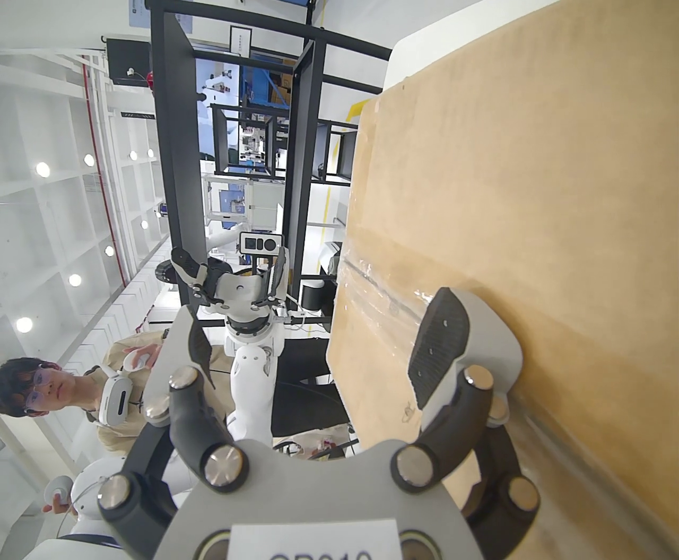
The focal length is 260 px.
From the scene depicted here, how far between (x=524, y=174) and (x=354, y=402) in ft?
0.626

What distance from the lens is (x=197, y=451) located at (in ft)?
0.202

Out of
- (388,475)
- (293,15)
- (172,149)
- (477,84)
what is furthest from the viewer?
(293,15)

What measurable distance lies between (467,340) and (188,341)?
0.095 meters

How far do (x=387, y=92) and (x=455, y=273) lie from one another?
12.7cm

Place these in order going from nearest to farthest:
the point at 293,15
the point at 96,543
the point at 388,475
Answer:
the point at 388,475
the point at 96,543
the point at 293,15

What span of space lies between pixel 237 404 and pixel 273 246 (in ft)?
0.935

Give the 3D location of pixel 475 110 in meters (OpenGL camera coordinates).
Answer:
(0.058, 0.069, -0.097)

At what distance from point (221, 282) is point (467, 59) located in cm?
30.6

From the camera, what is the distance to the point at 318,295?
1.325 m

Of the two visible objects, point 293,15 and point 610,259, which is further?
point 293,15

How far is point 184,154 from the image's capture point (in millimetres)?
635

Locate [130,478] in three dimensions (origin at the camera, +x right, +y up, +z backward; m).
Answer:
(-0.049, -0.048, -0.060)

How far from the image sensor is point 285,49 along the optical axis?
2.604 metres

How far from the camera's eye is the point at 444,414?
6.7cm

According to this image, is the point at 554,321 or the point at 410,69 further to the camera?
the point at 410,69

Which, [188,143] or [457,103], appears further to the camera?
[188,143]

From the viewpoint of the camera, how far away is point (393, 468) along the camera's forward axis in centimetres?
5.6

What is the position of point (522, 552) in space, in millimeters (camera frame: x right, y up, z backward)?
(67, -93, -80)

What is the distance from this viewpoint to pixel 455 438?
0.204 feet

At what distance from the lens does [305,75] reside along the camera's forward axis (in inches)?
25.38

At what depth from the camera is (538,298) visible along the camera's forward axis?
0.080m

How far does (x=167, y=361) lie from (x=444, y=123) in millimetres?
150
